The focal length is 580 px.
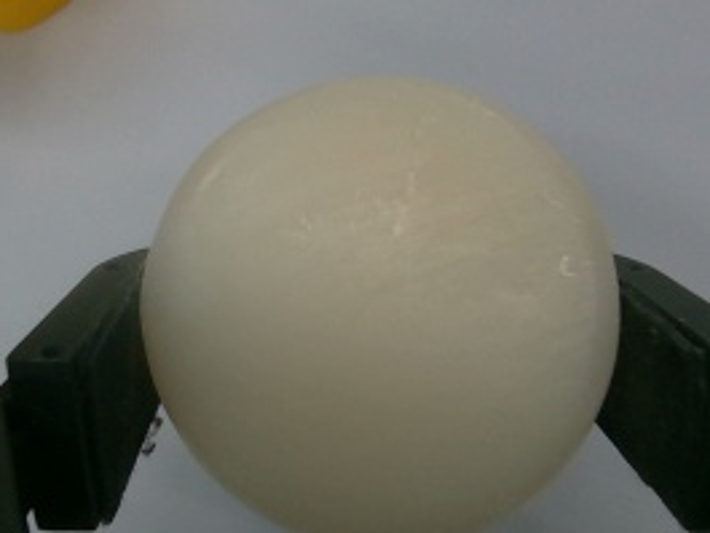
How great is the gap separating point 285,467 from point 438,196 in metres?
0.041

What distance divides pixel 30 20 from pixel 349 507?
0.561ft

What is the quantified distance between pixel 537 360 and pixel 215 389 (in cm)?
4.3

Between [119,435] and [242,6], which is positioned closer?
[119,435]

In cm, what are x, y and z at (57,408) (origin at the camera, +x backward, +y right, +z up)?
(-6.5, -3.4, -1.6)

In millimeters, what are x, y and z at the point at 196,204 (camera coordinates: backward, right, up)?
(-79, -22, 8)

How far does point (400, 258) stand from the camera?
2.92 inches

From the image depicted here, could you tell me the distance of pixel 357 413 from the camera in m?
0.076

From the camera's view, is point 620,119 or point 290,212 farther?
point 620,119

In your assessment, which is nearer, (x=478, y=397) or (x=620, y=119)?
(x=478, y=397)

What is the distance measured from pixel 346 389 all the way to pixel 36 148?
0.134 m

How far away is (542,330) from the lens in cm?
7.8

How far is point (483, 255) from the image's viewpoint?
0.250 ft

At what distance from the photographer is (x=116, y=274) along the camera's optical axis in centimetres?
8.6

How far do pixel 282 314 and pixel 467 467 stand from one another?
31mm

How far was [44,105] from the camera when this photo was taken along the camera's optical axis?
0.164 m

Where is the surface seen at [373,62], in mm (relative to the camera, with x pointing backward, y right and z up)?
(-161, 5, 57)

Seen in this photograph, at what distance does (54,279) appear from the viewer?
0.151 metres

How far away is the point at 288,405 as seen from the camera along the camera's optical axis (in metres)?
0.077

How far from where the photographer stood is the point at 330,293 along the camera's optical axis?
74mm

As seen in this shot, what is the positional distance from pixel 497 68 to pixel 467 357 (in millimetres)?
108
